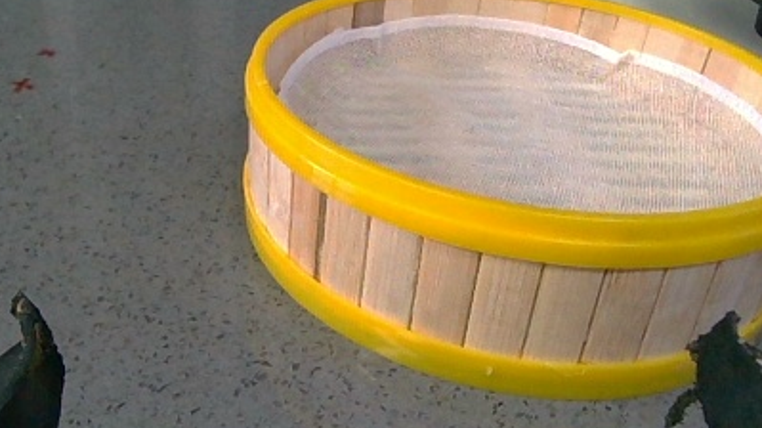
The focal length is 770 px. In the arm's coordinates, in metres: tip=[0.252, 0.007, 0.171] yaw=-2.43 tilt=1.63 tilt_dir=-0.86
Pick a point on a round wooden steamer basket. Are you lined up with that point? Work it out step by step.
Round wooden steamer basket: at (478, 291)
Where the gripper would land, going straight down: below the picture
Error right in the picture ≈ 0.044 m
Error up in the picture ≈ 0.106 m
Picture right, in the arm's axes = (cos(yaw), sin(yaw)) = (cos(-2.43), sin(-2.43)) = (-0.757, -0.653)
Picture up, in the arm's axes = (-sin(yaw), cos(yaw)) = (0.653, -0.757)
Move = error right × picture right + error up × picture up = 0.044 × (-0.757, -0.653) + 0.106 × (0.653, -0.757) = (0.036, -0.109) m
Target = tip + move = (0.252, 0.007) + (0.036, -0.109) = (0.288, -0.102) m
Distance to move = √(0.036² + (-0.109)²) = 0.115 m
Lined up (within 0.02 m)? 0.115 ≥ 0.02, so no
